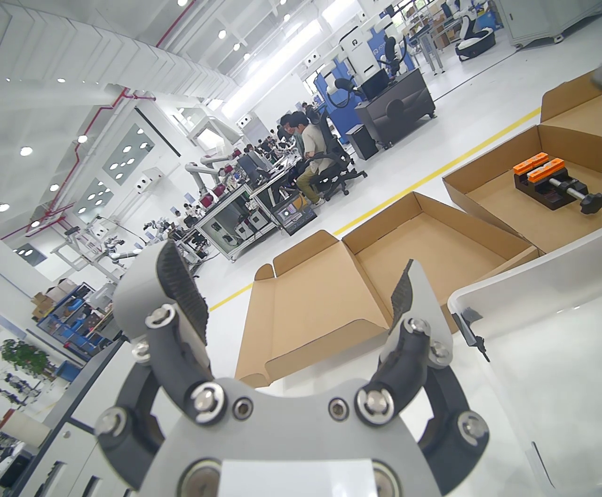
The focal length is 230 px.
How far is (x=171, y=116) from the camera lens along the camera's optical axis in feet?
19.46

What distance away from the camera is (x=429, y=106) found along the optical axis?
9.198ft

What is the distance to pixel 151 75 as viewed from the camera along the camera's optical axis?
14.464 ft

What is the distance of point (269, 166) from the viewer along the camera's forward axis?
12.415ft

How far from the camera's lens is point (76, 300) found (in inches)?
181.68

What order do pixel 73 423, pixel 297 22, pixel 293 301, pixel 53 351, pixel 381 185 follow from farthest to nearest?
pixel 297 22
pixel 53 351
pixel 381 185
pixel 73 423
pixel 293 301

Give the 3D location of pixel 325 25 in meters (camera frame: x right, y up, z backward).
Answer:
(0.904, 6.289, -5.867)

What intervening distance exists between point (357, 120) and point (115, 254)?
5.01 meters

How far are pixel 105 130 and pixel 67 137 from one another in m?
0.85

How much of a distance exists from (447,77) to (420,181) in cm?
334.2

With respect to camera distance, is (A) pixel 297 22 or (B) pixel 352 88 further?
(A) pixel 297 22

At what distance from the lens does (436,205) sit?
464mm

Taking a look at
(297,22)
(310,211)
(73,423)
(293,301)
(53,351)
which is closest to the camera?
(293,301)

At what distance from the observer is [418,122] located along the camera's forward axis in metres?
3.16

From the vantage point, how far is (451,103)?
2885mm

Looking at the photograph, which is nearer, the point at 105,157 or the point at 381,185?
the point at 381,185

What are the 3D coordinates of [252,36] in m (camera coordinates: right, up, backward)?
(-1.136, 6.052, -5.976)

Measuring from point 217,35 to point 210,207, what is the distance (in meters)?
4.82

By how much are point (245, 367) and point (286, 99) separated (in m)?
7.75

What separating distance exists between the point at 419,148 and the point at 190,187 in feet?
20.49

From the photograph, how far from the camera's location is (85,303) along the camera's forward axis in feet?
14.70

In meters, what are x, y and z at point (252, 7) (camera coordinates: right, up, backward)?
(-0.956, 5.770, -4.905)

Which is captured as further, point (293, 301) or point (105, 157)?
point (105, 157)
